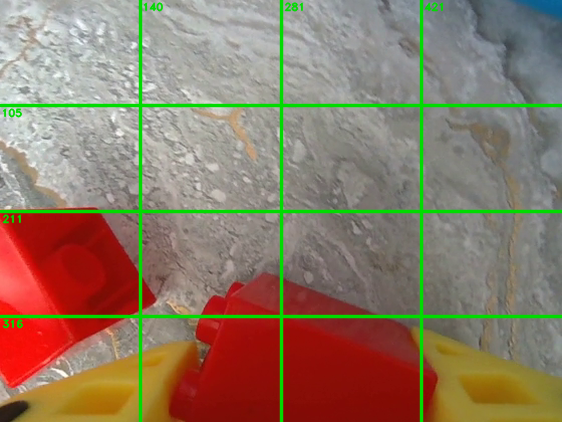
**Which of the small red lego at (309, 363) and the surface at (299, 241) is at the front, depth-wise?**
The small red lego at (309, 363).

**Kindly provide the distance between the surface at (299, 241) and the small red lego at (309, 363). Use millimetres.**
36 mm.

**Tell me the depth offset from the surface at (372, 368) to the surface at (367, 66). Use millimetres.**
27 mm.

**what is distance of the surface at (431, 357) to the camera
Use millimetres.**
77 mm.

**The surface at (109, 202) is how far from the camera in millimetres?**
110 mm.

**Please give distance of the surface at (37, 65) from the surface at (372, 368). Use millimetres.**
119 mm.

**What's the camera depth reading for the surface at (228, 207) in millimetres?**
103 mm.

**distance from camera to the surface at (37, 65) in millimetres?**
113 mm.

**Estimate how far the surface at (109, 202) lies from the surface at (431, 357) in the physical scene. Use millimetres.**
90 mm.

